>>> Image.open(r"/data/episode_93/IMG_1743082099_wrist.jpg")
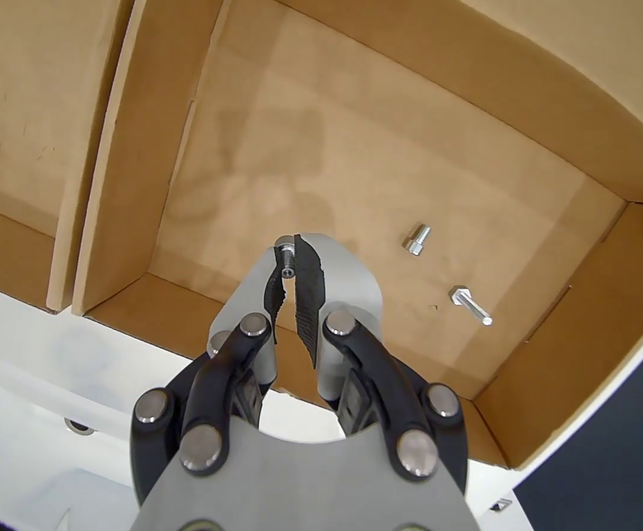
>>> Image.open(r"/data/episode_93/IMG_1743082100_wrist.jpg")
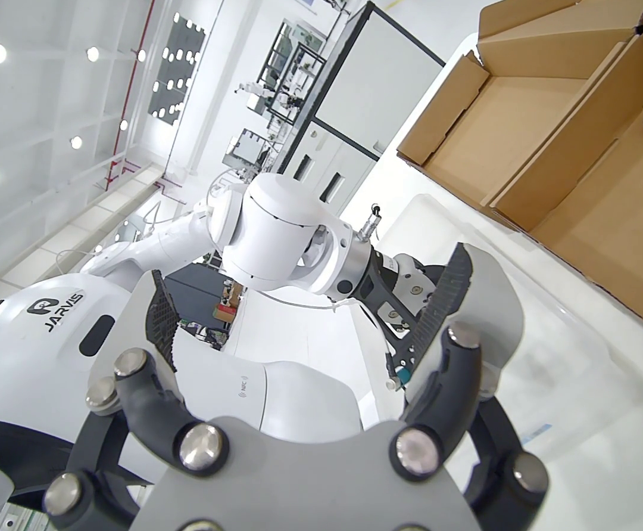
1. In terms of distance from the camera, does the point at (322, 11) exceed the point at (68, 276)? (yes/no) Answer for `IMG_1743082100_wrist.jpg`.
Yes
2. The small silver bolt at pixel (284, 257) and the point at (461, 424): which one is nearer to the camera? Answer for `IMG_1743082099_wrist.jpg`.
The point at (461, 424)
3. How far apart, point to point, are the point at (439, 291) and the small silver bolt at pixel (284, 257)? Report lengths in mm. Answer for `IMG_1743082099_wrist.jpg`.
Approximately 145 mm
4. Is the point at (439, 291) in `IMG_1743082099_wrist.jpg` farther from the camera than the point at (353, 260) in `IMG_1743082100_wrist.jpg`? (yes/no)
No
